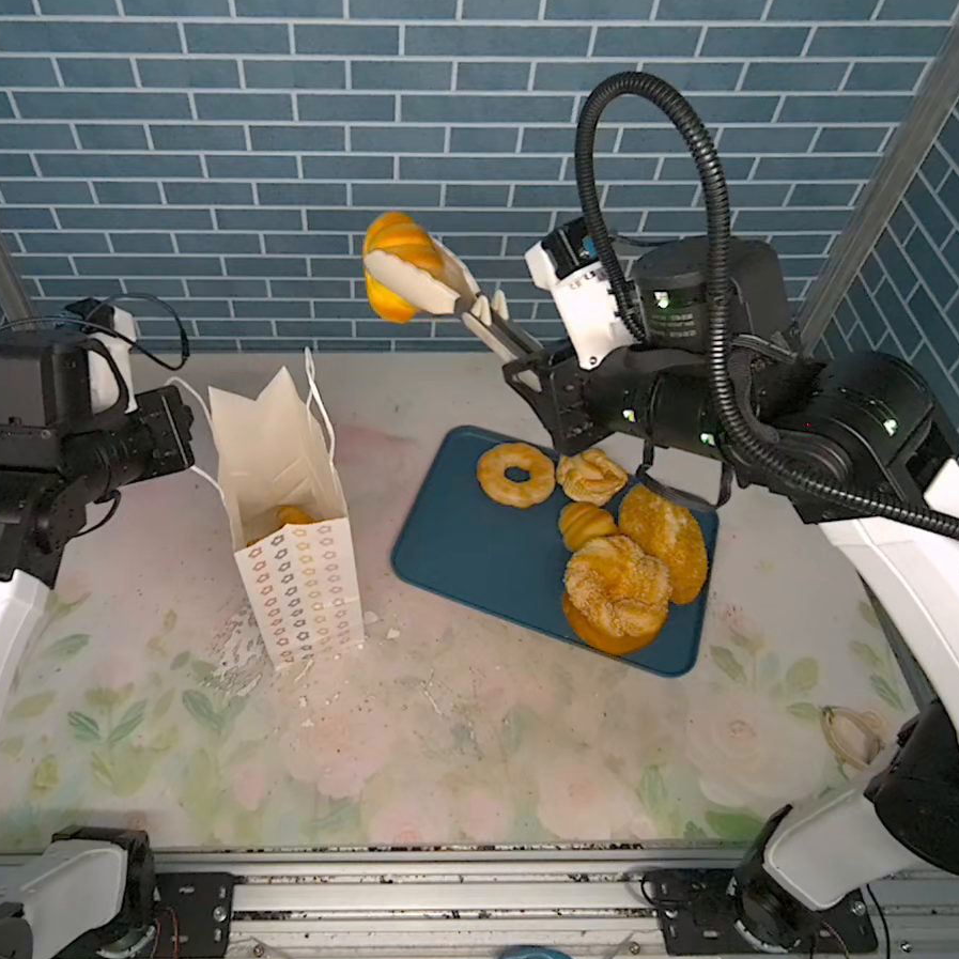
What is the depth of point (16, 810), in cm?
81.9
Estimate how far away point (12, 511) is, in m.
0.45
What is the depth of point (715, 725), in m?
0.88
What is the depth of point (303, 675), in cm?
91.0
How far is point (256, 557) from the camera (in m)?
0.72
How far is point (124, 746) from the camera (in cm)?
86.2
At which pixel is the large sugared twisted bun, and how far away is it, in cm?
(617, 594), 91.7 cm
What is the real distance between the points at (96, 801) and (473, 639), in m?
0.45
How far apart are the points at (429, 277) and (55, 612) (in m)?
0.65
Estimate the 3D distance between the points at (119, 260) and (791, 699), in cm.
104.7
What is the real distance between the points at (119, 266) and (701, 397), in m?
0.94
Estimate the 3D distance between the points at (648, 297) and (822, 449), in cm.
11.6
